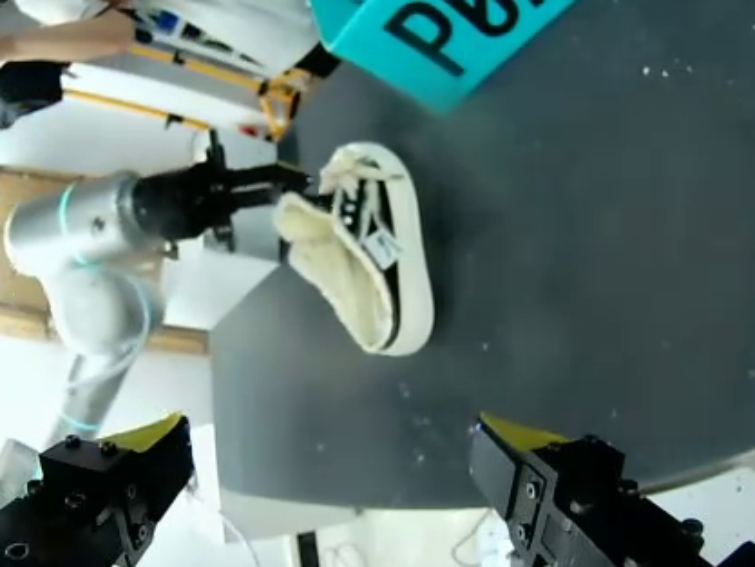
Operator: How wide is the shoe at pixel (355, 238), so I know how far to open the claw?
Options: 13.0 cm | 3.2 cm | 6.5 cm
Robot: 13.0 cm
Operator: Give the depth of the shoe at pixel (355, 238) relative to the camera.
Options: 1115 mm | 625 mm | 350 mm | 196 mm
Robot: 350 mm
